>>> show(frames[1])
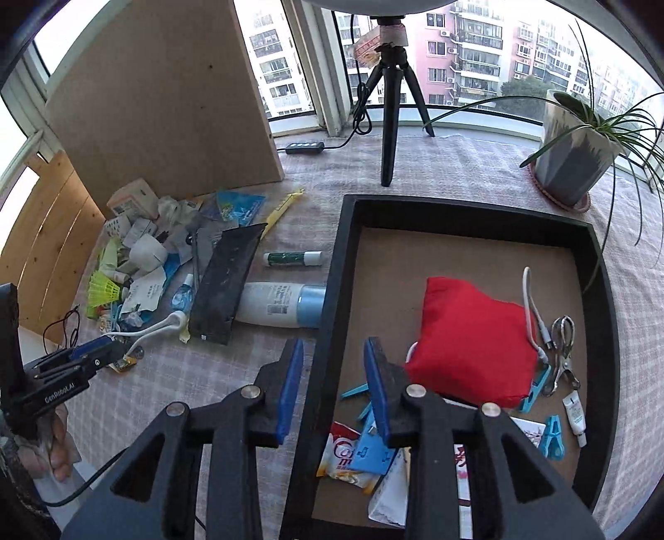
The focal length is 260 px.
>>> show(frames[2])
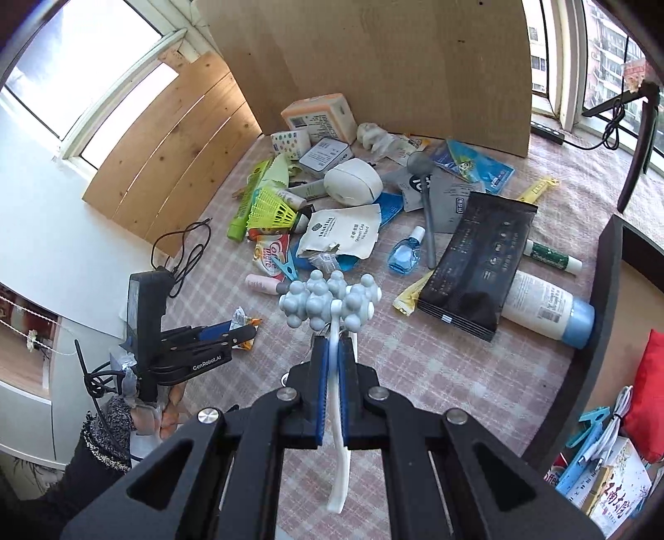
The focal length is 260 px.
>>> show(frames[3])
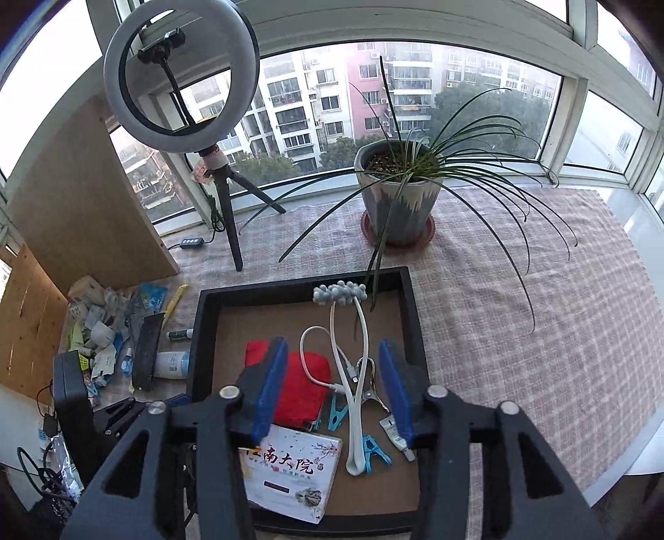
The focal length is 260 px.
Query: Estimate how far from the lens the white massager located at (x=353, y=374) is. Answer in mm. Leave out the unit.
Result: 314
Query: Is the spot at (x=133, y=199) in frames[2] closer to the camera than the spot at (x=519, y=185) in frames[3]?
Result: Yes
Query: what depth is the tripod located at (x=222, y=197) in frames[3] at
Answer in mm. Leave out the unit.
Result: 371
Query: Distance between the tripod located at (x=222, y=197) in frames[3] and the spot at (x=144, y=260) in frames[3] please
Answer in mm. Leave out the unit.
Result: 234
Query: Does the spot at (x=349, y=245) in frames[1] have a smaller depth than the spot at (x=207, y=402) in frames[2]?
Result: Yes
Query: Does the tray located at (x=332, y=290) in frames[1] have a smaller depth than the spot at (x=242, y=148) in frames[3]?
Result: Yes
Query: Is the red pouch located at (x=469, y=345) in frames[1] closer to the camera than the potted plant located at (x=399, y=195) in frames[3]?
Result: Yes
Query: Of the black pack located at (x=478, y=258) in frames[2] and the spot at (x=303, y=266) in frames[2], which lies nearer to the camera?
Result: black pack located at (x=478, y=258) in frames[2]
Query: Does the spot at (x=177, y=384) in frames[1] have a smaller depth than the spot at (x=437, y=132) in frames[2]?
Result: Yes
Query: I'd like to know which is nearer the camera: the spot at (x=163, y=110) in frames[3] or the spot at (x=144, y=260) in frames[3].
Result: spot at (x=163, y=110) in frames[3]
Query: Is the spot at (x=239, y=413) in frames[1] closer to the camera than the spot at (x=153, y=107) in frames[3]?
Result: Yes
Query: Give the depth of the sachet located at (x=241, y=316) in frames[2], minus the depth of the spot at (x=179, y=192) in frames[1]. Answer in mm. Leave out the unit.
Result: -84
